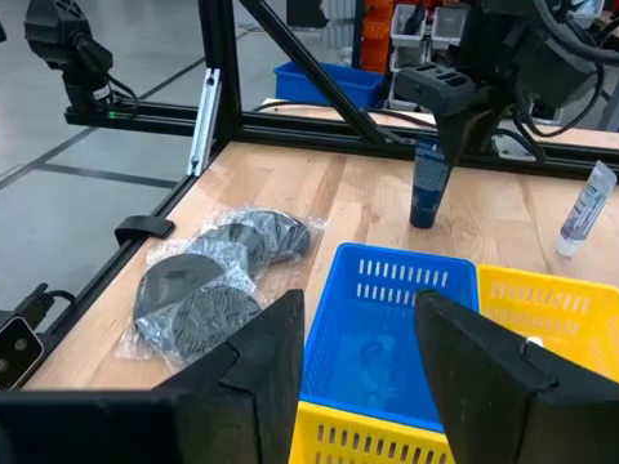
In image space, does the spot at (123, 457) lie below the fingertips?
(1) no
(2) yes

2

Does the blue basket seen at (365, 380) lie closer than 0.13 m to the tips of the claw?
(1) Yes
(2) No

2

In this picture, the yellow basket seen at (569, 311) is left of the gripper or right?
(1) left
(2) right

2

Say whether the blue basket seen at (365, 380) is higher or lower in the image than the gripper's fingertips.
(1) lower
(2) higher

1

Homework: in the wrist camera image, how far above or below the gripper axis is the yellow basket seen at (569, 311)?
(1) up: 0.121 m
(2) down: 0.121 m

2

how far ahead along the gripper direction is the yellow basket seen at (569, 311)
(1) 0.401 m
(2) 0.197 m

2

